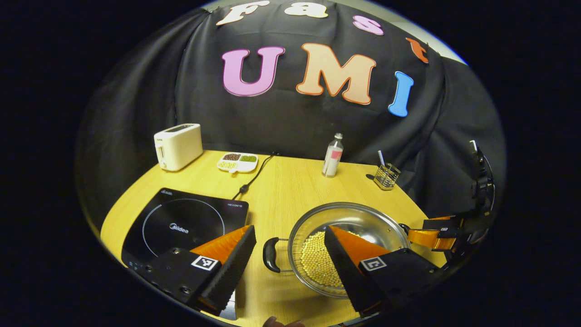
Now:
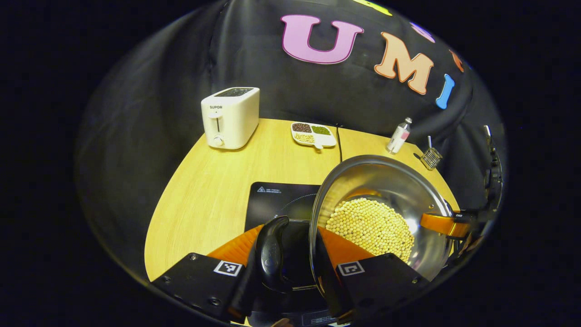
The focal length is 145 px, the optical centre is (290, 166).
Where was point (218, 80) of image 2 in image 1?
[180, 117]
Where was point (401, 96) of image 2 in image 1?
[338, 111]
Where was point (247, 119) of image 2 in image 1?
[181, 149]
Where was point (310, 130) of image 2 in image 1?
[238, 158]
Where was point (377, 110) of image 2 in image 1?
[314, 133]
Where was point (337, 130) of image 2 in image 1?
[270, 158]
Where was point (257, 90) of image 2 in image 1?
[196, 126]
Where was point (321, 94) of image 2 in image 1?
[255, 125]
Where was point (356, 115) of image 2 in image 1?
[292, 141]
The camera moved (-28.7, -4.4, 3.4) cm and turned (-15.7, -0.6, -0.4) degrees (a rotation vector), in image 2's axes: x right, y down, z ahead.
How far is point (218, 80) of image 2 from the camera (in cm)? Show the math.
Match in image 1: (180, 117)
Lens distortion: too large to triangulate
Depth by eye ≈ 44.1 cm
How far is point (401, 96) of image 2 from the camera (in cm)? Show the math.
Match in image 1: (338, 111)
Lens distortion: too large to triangulate
Depth by eye ≈ 44.4 cm
